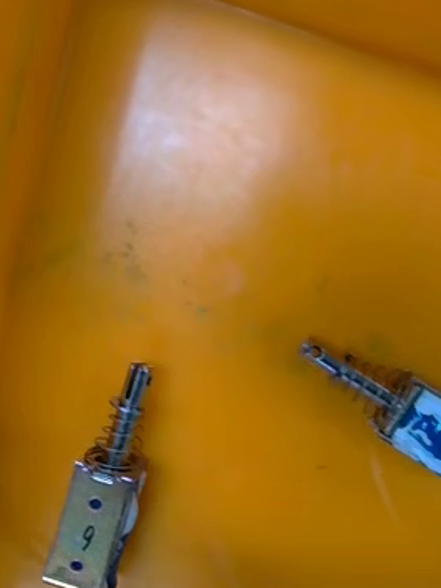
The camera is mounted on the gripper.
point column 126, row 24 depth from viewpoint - 14.0 centimeters
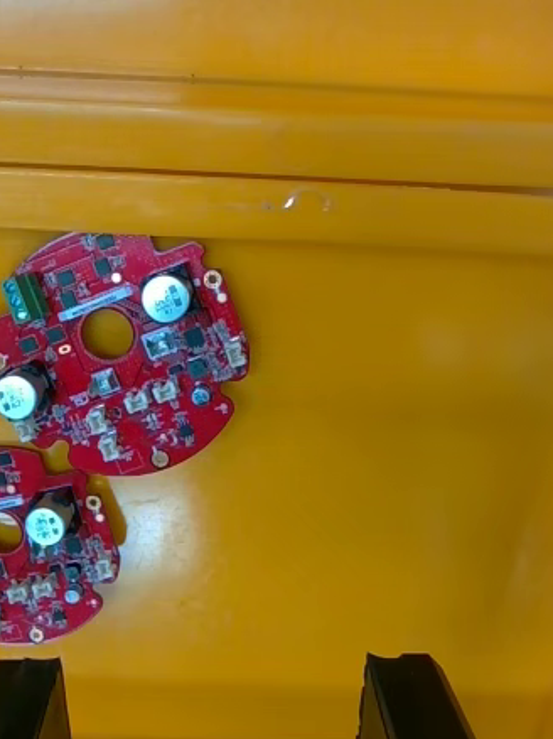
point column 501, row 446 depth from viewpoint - 27.1 centimeters
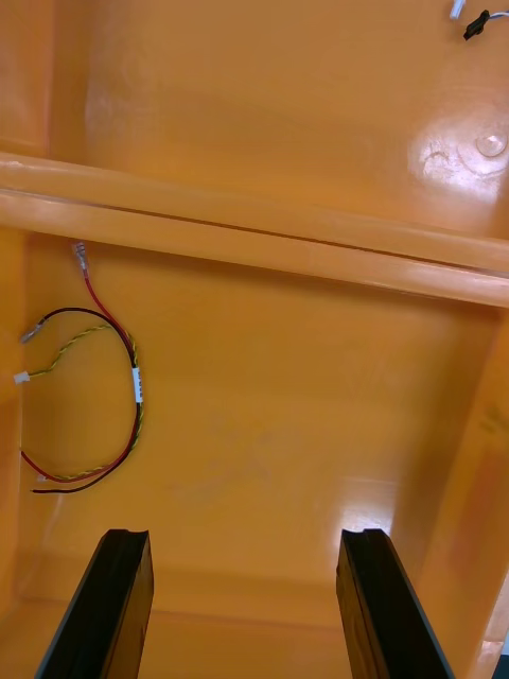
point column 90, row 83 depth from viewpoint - 23.0 centimeters
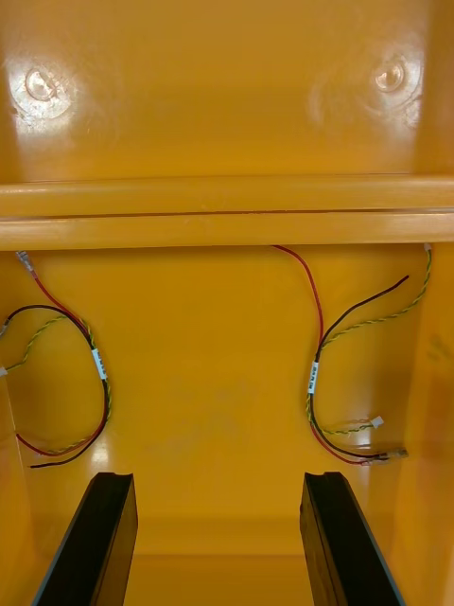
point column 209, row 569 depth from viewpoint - 30.6 centimeters
